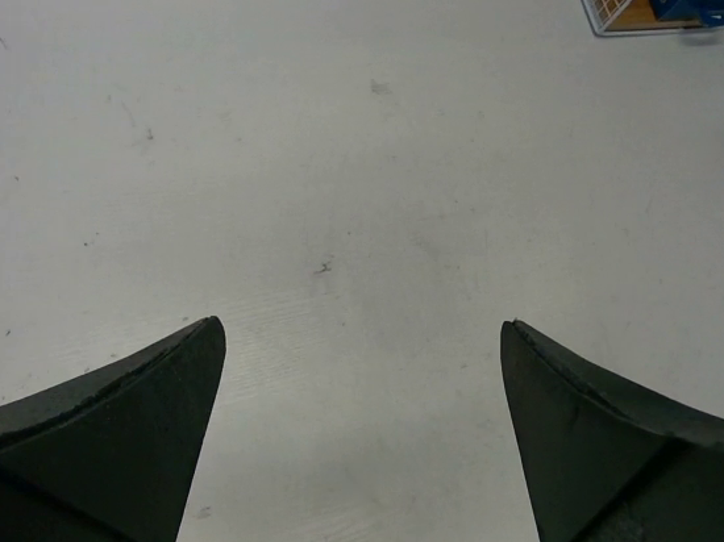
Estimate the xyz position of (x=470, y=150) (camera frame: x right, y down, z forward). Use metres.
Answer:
(0.096, -0.106, 0.453)

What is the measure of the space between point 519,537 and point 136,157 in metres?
0.404

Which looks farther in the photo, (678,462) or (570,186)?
(570,186)

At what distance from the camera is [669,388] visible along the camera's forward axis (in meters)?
0.429

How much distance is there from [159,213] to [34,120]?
11.7 cm

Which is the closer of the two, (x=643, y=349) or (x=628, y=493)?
(x=628, y=493)

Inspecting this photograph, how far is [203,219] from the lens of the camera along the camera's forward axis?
0.394 m

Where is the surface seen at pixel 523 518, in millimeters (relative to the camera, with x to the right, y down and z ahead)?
(120, 185, 379)

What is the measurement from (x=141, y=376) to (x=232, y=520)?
288 millimetres

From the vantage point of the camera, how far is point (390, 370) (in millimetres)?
390

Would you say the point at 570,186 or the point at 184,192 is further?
the point at 570,186

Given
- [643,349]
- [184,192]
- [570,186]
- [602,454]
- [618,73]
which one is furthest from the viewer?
[618,73]

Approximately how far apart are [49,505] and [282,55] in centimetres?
42.8

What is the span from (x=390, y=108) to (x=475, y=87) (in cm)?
8.8

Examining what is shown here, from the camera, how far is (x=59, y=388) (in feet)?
0.309

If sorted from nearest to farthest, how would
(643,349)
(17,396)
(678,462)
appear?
(678,462)
(17,396)
(643,349)

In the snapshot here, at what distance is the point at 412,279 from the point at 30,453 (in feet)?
1.158

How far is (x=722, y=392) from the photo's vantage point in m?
0.437

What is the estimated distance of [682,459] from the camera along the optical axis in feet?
0.195

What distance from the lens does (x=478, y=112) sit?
465 mm

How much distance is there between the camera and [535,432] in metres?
0.117

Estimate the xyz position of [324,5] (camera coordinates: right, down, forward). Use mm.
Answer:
(-33, -238, 463)

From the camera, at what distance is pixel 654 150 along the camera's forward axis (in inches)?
19.34
